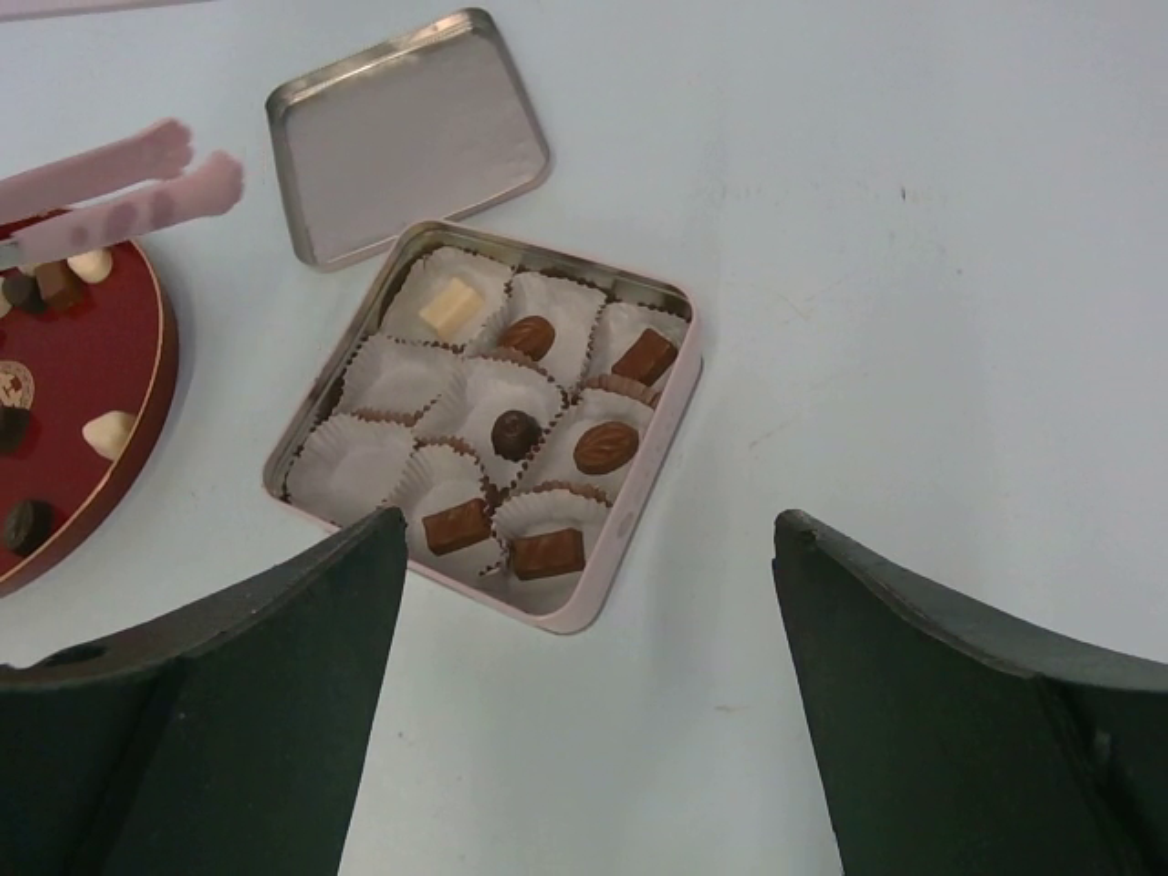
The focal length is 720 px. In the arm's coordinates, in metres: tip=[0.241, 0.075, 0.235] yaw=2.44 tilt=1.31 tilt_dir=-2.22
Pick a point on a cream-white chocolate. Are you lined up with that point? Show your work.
Cream-white chocolate: at (106, 433)
Where the gripper would land, going straight down: (676, 657)
Offset right in the image: about -0.338 m
Offset up in the image: about 0.137 m
Image right, in the arm's axes = (cos(yaw), sin(yaw)) = (cos(2.44), sin(2.44)) = (-0.764, 0.645)
Image up, in the arm's axes = (-sin(yaw), cos(yaw)) = (-0.645, -0.764)
Move = offset right * image right + offset up * image up = -0.338 * (-0.764, 0.645) + 0.137 * (-0.645, -0.764) = (0.170, -0.323) m
New position = tip + move = (0.241, 0.075) + (0.170, -0.323) = (0.411, -0.248) m
Length of the move = sqrt(0.170^2 + (-0.323)^2) = 0.365 m
Lined up (within 0.02 m)? 0.365 >= 0.02, so no
